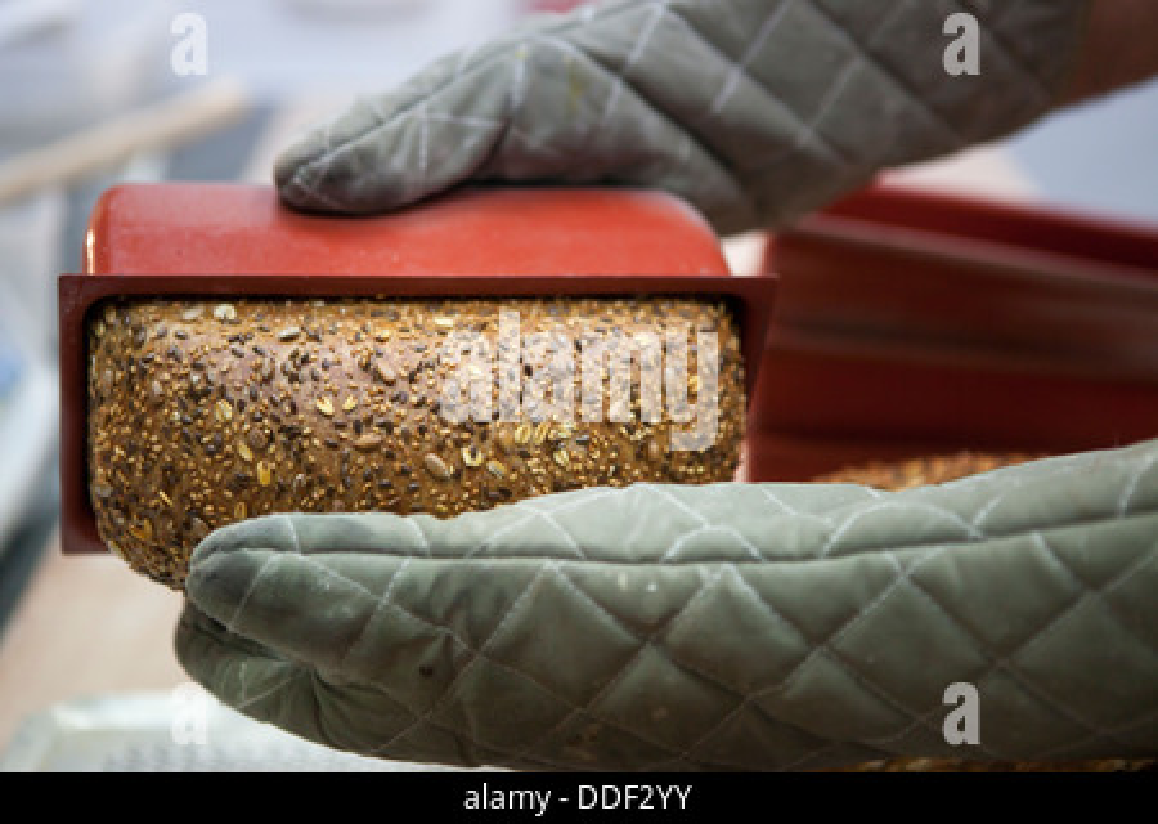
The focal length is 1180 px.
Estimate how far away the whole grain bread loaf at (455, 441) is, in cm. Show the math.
Edge pixels: (86, 445), (741, 445)
Actual size ≈ 34.0 cm
Size in the image = 741 - 86 = 655 px
Depth = focal length × actual size / size in the image = 1180 × 34.0 / 655 = 61.3 cm
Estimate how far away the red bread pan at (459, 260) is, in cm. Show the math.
Edge pixels: (58, 359), (762, 359)
Actual size ≈ 38.9 cm
Size in the image = 762 - 58 = 704 px
Depth = focal length × actual size / size in the image = 1180 × 38.9 / 704 = 65.2 cm
